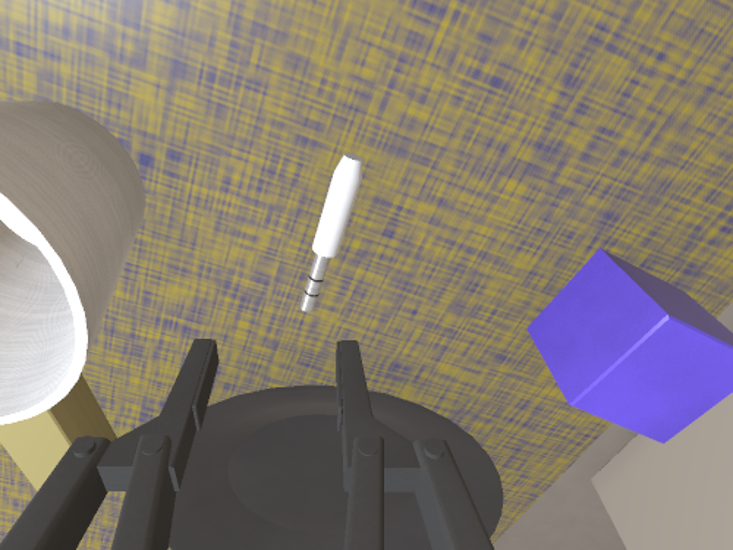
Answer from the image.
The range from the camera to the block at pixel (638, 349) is 160 millimetres.
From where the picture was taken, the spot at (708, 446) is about 1096 millimetres away.
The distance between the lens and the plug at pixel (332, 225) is 169 millimetres.
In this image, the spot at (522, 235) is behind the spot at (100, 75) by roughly 41 millimetres.
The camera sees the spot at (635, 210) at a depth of 184 millimetres.
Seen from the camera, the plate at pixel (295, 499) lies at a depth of 268 millimetres.
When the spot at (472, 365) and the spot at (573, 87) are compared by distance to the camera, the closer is the spot at (573, 87).
